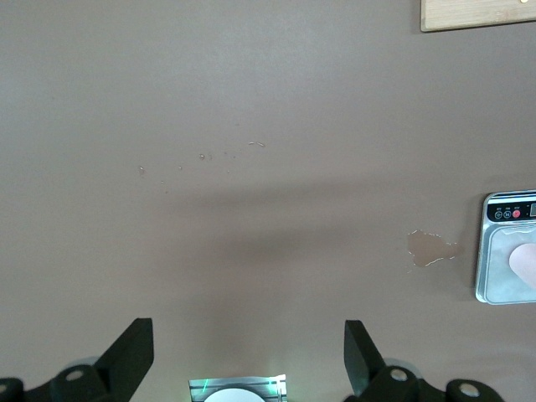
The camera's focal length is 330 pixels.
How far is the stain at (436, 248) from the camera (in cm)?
58.8
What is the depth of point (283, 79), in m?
0.49
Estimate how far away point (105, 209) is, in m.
0.55
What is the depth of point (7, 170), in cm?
52.9
